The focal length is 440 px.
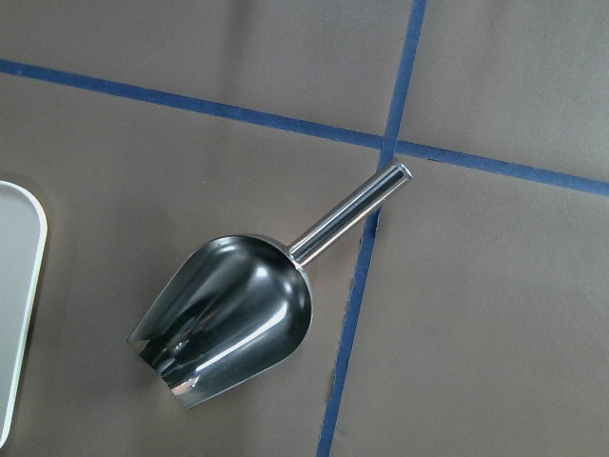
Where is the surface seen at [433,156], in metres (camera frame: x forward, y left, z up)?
(0.336, -0.098, 0.054)

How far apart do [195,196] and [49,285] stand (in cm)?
13.4

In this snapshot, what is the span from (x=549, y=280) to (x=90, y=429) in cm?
37.7

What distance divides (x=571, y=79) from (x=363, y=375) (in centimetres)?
27.7

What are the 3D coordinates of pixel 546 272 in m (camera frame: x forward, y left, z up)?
(0.339, -0.186, -0.035)

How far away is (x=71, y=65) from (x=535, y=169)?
1.193 feet

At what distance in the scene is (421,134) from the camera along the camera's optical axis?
336 mm

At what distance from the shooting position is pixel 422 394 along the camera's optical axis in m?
0.343

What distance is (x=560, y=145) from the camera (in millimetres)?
336

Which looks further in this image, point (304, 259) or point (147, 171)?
point (147, 171)

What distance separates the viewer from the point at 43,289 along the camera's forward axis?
342 millimetres

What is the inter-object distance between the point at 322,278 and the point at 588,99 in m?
0.245

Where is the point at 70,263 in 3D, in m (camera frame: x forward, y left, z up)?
(0.341, 0.182, -0.028)

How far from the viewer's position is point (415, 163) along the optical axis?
33.7 centimetres

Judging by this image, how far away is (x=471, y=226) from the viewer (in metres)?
0.338

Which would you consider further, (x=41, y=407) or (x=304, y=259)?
(x=41, y=407)

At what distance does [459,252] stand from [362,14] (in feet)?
0.643

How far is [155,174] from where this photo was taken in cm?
33.9

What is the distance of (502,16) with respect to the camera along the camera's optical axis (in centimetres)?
33.3

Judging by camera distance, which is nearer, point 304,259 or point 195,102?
point 304,259

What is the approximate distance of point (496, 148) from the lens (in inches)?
13.22
